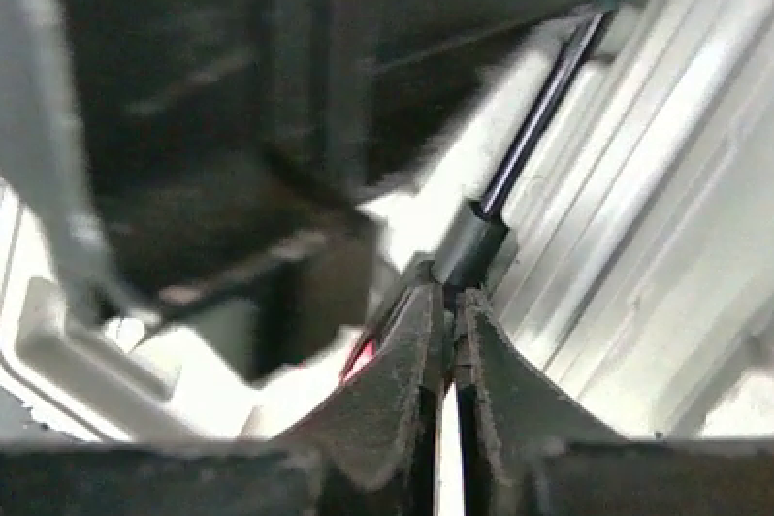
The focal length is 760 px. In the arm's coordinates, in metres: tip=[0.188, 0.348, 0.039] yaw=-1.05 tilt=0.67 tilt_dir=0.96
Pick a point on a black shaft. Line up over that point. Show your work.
Black shaft: pixel (584, 39)
Spot straight below the gripper: (479, 270)
Error right in the picture ≈ 0.025 m
Error up in the picture ≈ 0.051 m
Picture right, in the arm's axes = (cos(yaw), sin(yaw)) = (cos(-1.05), sin(-1.05)) = (0.498, -0.867)
Picture up, in the arm's axes = (-sin(yaw), cos(yaw)) = (0.867, 0.498)
Move = error right × picture right + error up × picture up = 0.025 × (0.498, -0.867) + 0.051 × (0.867, 0.498) = (0.057, 0.004) m
Target = tip + move = (0.188, 0.348) + (0.057, 0.004) = (0.245, 0.352) m
Length of the move = √(0.057² + 0.004²) = 0.057 m
Lined up to begin with (within 0.02 m)? 0.057 ≥ 0.02, so no
